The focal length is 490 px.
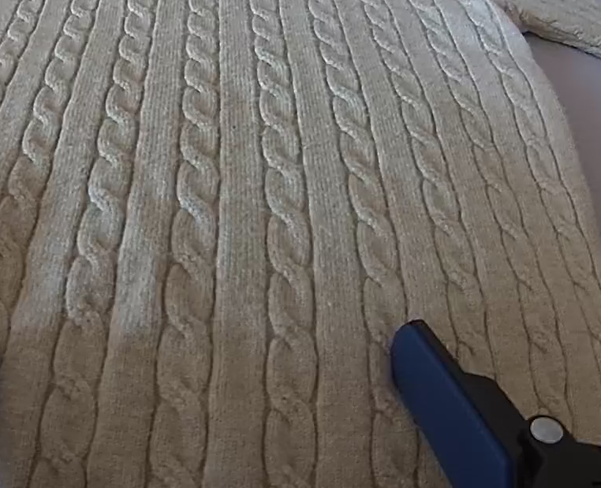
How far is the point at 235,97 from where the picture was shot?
171 mm

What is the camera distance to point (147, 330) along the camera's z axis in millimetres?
118

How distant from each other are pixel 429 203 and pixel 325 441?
8.4 cm

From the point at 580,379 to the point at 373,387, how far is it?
7.1cm

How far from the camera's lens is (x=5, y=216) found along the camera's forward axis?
0.127 meters

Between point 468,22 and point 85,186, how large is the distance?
205mm

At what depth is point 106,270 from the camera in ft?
0.410

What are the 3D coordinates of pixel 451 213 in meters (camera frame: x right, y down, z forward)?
(0.051, -0.009, 0.157)

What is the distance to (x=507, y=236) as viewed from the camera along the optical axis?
0.511 feet

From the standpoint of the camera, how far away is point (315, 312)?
0.130m

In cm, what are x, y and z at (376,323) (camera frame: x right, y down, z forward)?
(2.1, 2.2, 13.1)

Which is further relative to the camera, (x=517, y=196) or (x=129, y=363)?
(x=517, y=196)

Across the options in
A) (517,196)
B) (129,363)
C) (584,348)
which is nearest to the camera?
(129,363)

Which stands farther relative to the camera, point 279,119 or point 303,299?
point 279,119

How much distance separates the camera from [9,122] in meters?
0.147

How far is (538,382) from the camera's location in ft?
0.421

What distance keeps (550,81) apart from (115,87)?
0.735 ft

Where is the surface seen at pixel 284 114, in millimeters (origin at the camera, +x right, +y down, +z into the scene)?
(-5, -46, 170)

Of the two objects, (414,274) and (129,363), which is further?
(414,274)

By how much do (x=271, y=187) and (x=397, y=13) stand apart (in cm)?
13.8

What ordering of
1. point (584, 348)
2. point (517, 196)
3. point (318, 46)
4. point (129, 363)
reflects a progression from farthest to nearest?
1. point (318, 46)
2. point (517, 196)
3. point (584, 348)
4. point (129, 363)

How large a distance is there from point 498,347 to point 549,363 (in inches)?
0.77

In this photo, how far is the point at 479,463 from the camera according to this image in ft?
0.257
